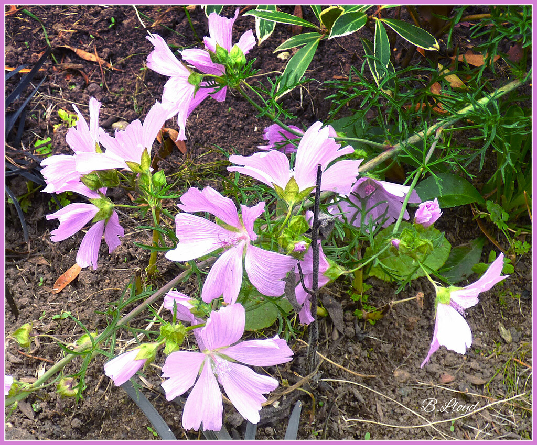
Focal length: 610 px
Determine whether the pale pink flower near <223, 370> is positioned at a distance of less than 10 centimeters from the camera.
No

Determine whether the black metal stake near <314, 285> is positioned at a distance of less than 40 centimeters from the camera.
Yes

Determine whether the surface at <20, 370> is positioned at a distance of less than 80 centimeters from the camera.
Yes

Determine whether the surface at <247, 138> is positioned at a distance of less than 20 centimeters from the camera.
No

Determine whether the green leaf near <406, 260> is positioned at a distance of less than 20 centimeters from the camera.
No

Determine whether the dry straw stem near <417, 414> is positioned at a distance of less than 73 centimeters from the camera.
Yes

